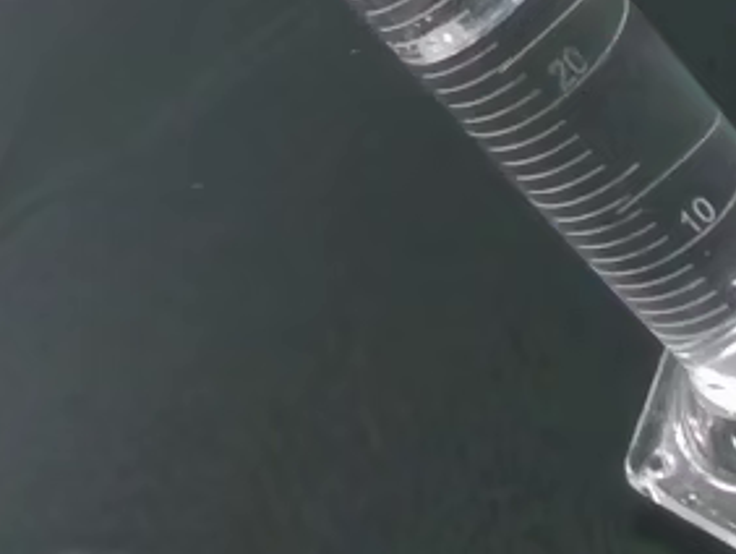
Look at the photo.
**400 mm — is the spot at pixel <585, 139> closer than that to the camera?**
yes

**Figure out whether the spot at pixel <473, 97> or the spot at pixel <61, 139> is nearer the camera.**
the spot at pixel <473, 97>

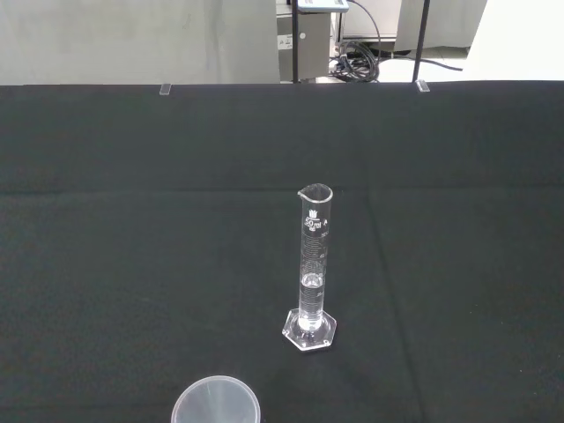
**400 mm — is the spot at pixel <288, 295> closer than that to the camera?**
no

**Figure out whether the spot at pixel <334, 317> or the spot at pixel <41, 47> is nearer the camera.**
the spot at pixel <334, 317>

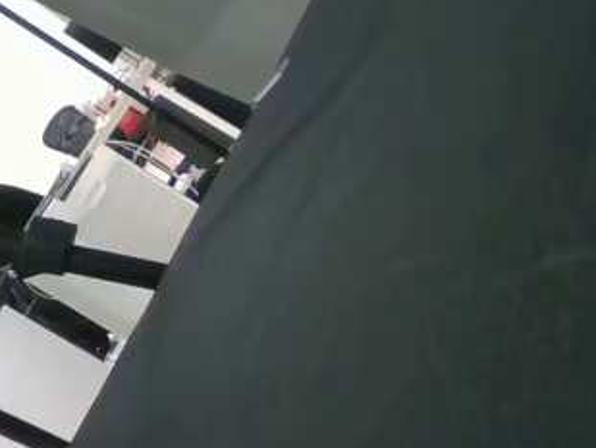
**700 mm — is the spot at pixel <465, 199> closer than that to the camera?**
yes

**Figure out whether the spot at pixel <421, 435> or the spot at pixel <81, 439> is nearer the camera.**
the spot at pixel <421, 435>

